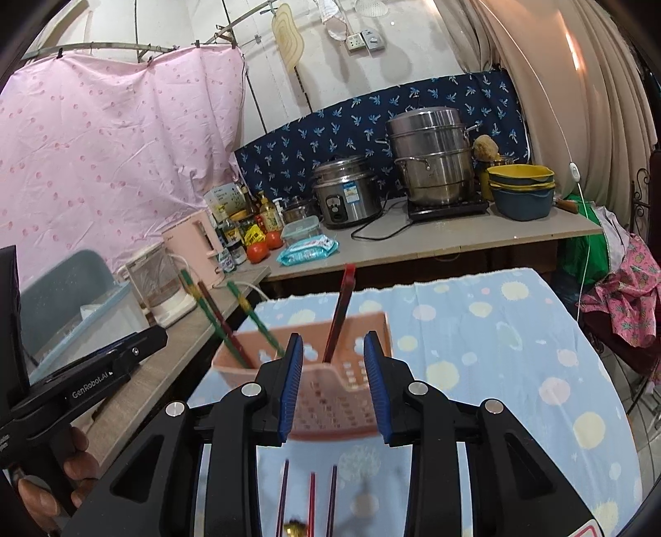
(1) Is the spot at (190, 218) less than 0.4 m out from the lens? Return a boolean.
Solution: False
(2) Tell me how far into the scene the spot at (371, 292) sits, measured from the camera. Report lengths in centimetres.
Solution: Roughly 56.1 cm.
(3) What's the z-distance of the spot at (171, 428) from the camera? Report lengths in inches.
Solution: Approximately 2.1 in.
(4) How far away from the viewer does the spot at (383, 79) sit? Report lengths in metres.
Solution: About 0.943 m.
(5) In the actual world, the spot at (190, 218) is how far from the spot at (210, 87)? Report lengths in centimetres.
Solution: Around 83.4 cm.
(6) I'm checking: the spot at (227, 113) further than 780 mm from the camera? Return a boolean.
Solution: True
